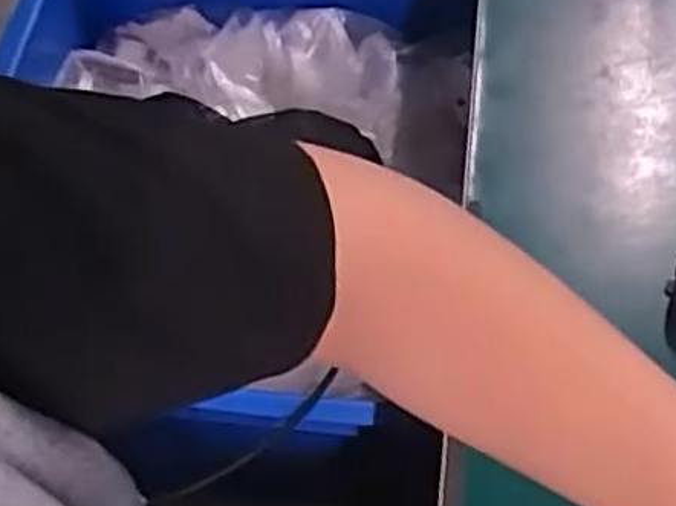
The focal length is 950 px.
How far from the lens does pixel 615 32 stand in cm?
54.9

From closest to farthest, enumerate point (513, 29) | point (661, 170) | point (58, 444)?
point (58, 444) < point (661, 170) < point (513, 29)

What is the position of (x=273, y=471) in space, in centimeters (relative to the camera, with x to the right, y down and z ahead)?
(-4.3, 14.5, 62.9)

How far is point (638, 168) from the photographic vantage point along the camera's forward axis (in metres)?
0.504

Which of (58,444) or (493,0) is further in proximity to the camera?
(493,0)

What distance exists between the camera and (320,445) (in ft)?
2.047

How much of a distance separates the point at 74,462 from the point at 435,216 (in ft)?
0.485

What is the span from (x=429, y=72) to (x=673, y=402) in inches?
20.04

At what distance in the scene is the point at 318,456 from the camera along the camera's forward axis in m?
0.624

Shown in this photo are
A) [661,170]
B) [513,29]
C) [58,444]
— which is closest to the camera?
[58,444]

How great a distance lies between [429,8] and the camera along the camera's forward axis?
79.2 cm

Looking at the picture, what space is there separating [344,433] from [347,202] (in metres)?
0.309

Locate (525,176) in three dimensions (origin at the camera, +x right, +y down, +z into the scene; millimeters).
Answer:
(102, -42, 511)

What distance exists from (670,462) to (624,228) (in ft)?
0.632

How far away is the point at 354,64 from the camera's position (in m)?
0.780

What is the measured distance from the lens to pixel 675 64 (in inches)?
21.01

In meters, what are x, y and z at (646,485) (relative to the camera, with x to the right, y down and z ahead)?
(0.108, 0.081, 0.320)

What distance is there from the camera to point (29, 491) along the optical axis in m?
0.280

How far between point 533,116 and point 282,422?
25.0cm

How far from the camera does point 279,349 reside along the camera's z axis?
33.0 centimetres

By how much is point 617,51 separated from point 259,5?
390 mm

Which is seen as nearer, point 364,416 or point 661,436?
point 661,436

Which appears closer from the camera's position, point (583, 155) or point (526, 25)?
point (583, 155)
